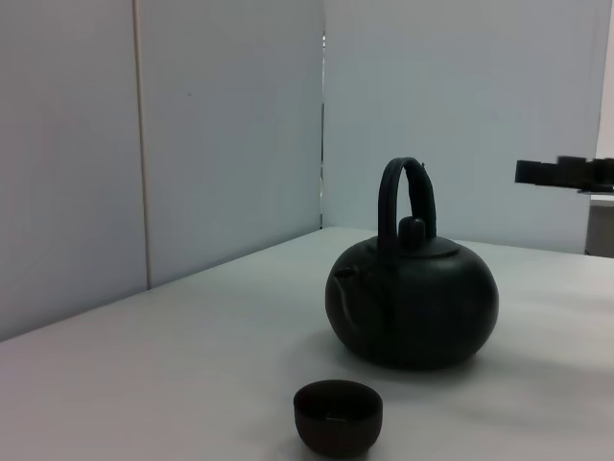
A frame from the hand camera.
1. Does the camera see point (233, 201) from a shorter distance than the pot at (413, 303)?
no
2. depth from camera for point (524, 317)
In mm, please.
about 562 mm
3. Quick one: depth of point (42, 113) (mm)?
about 516 mm
4. quick q: point (503, 292) under 1000 mm from the cam?
yes
5. What's the camera depth reading for point (138, 78) (mm)?
about 604 mm
6. What is the distance between the camera and point (62, 445) (mm)?
about 349 mm
